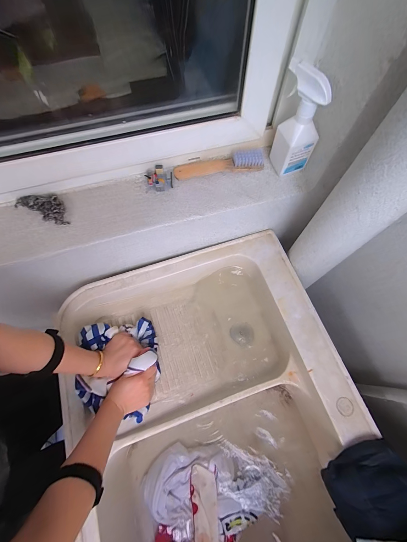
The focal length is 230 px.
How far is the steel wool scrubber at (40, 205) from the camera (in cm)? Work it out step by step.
Endpoints: (17, 198), (70, 223)
Actual size ~ 12.3 cm
Size in pixels = sqrt((70 - 17)**2 + (223 - 198)**2) = 59 px
Depth = focal length * actual size / size in pixels = 230 * 12.3 / 59 = 47.9 cm
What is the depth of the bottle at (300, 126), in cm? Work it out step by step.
Endpoints: (307, 61), (279, 176)
Actual size ~ 23.6 cm
Size in pixels = sqrt((307 - 279)**2 + (176 - 61)**2) = 118 px
Depth = focal length * actual size / size in pixels = 230 * 23.6 / 118 = 46.0 cm
